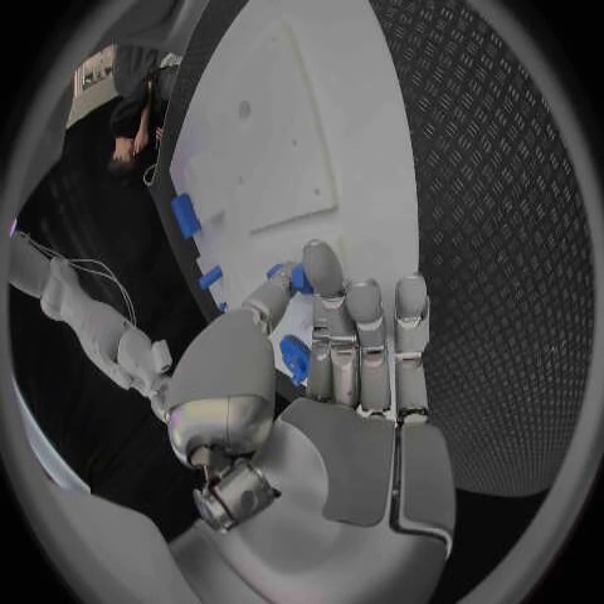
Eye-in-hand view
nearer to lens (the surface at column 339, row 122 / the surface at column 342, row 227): surface at column 339, row 122
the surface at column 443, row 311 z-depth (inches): 3.8
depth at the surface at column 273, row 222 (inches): 5.4
